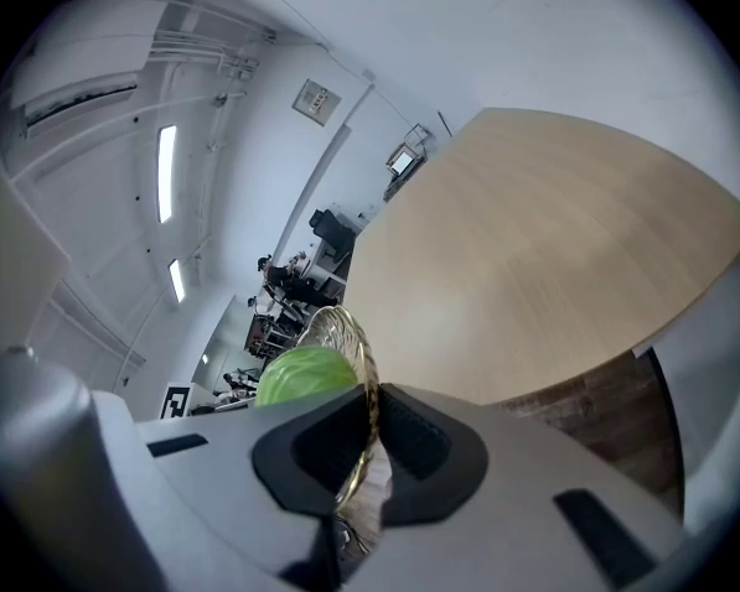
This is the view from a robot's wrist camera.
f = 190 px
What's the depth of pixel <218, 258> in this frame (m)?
3.82

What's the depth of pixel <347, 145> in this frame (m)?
2.28

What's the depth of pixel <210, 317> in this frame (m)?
3.95

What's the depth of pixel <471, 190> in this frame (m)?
0.43

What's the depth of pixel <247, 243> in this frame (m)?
3.53

